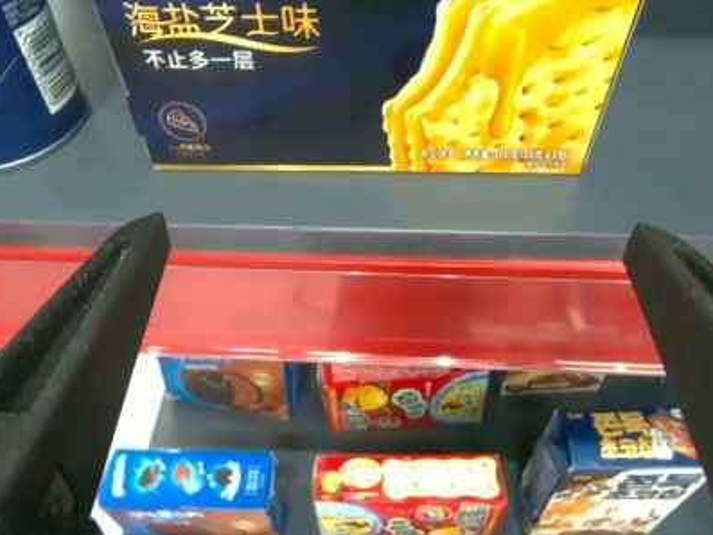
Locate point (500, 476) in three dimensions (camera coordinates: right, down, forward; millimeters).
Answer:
(113, 166, 463)

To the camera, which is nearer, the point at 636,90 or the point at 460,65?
the point at 460,65

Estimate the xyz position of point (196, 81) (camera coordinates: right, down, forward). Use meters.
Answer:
(-0.051, -0.059, 0.187)

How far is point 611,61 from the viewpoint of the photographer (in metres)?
0.180

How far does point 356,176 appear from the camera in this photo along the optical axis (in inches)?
8.42

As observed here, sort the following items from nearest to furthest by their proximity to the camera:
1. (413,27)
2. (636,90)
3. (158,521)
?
1. (413,27)
2. (636,90)
3. (158,521)

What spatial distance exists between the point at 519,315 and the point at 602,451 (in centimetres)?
25.4

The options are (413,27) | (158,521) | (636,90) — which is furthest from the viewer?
(158,521)

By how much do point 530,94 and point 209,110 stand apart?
105mm

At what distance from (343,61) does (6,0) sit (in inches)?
4.43

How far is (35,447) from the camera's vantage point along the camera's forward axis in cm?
7.2

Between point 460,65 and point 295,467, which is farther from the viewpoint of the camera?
point 295,467

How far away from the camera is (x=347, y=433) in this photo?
557 millimetres

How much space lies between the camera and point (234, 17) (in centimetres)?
17.1

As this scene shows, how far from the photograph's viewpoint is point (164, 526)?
46.9 centimetres

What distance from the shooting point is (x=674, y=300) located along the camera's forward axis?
108 mm

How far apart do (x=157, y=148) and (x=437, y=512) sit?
1.218 ft

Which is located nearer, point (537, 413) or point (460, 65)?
point (460, 65)

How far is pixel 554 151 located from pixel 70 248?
0.169m

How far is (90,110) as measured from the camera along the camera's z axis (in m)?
0.239

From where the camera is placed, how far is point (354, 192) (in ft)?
0.685

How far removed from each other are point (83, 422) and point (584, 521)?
0.465 metres

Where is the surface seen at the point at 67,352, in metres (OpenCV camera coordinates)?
(-0.043, 0.013, 0.086)
